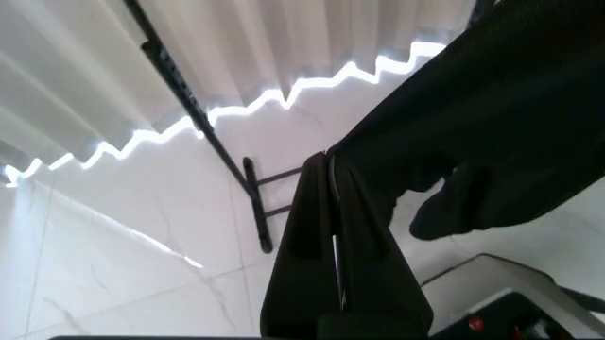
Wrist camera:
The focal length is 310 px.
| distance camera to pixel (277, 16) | 1124 mm |
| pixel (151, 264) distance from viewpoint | 1079 mm |
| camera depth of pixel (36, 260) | 1133 mm |
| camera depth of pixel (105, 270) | 1086 mm |
